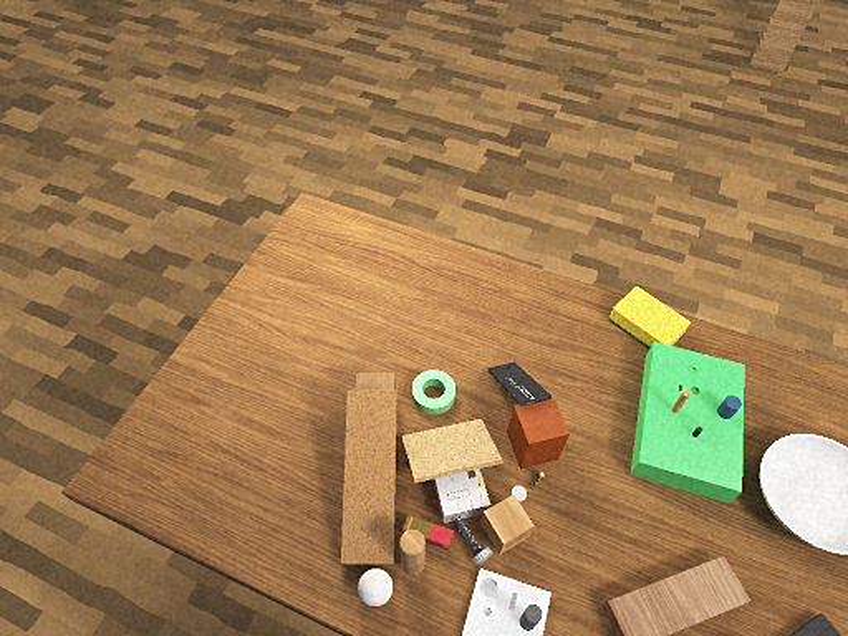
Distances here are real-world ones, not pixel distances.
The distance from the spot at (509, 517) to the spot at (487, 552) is 0.05 m.
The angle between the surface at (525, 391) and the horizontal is 38°.
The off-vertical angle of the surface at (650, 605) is 90°.
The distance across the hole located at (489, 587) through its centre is 0.02 m.
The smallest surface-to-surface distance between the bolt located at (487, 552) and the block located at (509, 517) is 0.01 m.
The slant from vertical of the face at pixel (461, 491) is 90°.
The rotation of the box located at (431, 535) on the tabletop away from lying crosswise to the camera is 19°.
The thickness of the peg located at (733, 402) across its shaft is 0.02 m.
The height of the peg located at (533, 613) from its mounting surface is 0.05 m.
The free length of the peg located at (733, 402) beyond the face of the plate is 0.03 m.
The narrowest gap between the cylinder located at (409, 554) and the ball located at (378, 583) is 0.02 m.
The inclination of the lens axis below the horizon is 54°.
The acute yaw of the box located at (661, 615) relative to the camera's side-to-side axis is 19°.
